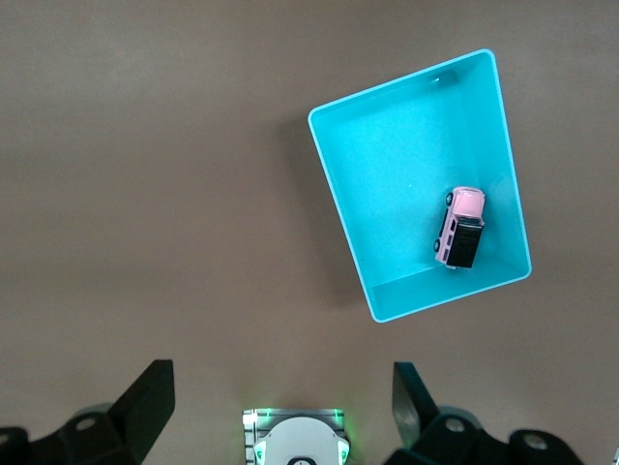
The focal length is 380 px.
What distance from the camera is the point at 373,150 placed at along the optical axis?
0.583 m

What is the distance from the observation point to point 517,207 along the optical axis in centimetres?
51.1

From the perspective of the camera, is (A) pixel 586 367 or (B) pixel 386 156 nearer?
(B) pixel 386 156

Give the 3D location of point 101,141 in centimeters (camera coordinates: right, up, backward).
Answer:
(-32.6, 14.2, -57.5)

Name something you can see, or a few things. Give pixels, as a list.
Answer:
- box (338,194)

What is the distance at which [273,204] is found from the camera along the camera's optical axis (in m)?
0.608

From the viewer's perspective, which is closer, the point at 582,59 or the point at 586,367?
the point at 582,59

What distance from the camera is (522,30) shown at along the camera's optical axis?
1.775ft

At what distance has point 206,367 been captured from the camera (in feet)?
2.273

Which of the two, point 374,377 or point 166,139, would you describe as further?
point 374,377

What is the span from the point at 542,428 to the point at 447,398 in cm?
21.5

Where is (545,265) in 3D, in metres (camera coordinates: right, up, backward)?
(0.408, -0.056, -0.647)

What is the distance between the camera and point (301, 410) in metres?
0.724

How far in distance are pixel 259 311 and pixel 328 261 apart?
152 mm

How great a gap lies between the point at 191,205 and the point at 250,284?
6.48 inches

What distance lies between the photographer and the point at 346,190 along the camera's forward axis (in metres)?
0.600

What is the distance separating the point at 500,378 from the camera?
2.331 ft

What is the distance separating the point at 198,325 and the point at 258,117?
1.225 ft
